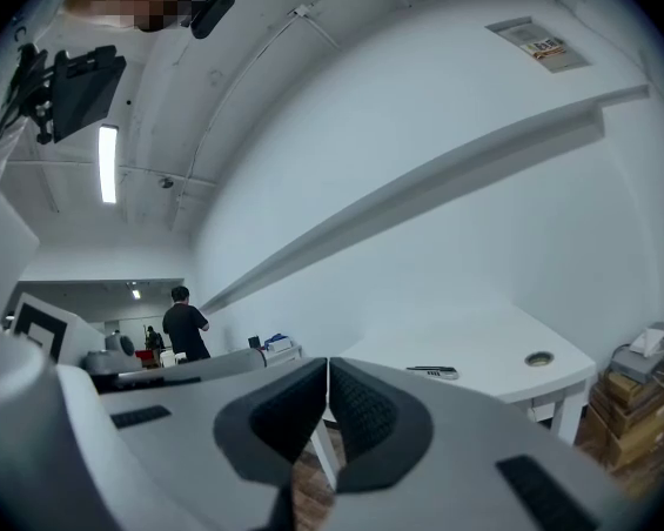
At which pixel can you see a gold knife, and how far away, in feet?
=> No gold knife in this image.
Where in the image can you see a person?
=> (x=186, y=323)
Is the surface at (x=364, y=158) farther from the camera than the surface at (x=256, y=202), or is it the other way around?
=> The surface at (x=256, y=202).
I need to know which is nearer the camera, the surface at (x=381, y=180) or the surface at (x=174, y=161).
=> The surface at (x=381, y=180).
